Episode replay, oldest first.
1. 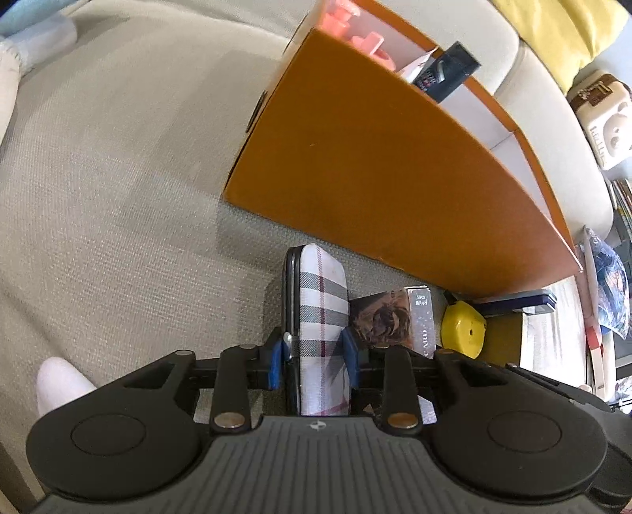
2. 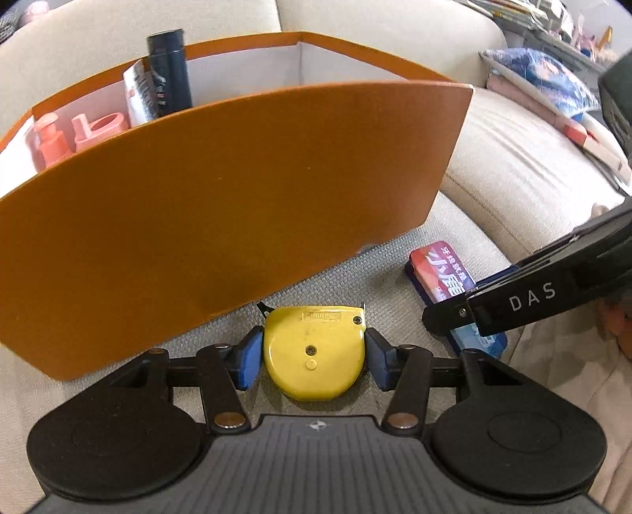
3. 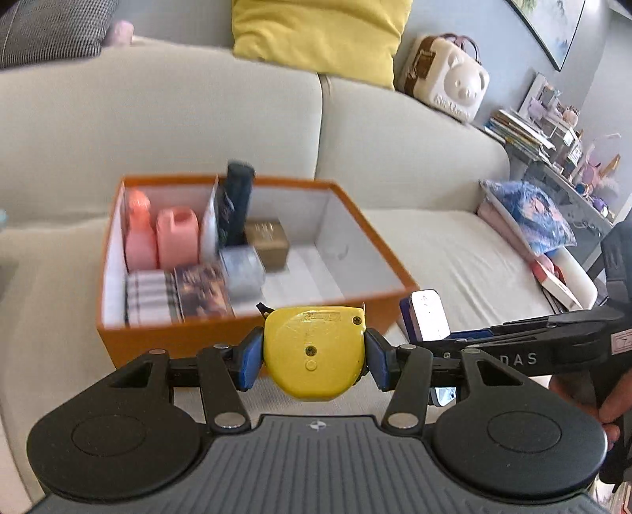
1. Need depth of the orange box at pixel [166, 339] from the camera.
17.8 centimetres
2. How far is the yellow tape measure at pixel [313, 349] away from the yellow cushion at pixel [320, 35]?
60.7 centimetres
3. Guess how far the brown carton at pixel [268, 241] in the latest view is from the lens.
36.9 centimetres
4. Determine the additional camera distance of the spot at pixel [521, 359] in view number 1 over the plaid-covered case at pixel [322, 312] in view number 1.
6.6 centimetres
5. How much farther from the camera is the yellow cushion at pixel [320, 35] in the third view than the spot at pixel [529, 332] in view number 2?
29.2 centimetres
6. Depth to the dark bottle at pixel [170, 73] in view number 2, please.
18.5 centimetres
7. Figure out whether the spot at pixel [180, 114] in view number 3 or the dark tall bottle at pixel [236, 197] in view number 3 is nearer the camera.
the dark tall bottle at pixel [236, 197] in view number 3
